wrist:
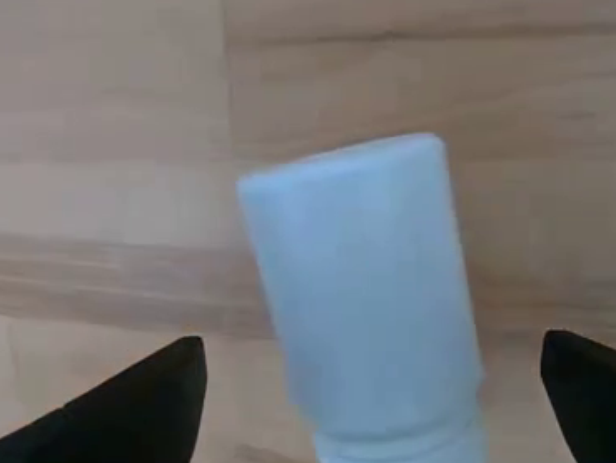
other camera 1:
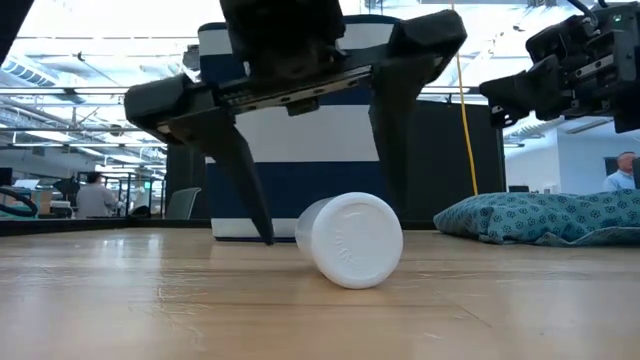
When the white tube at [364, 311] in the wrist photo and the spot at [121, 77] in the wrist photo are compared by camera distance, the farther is the spot at [121, 77] in the wrist photo.
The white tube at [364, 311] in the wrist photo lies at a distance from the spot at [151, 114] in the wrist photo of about 8 cm.
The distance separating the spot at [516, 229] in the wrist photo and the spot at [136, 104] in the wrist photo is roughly 10 cm.
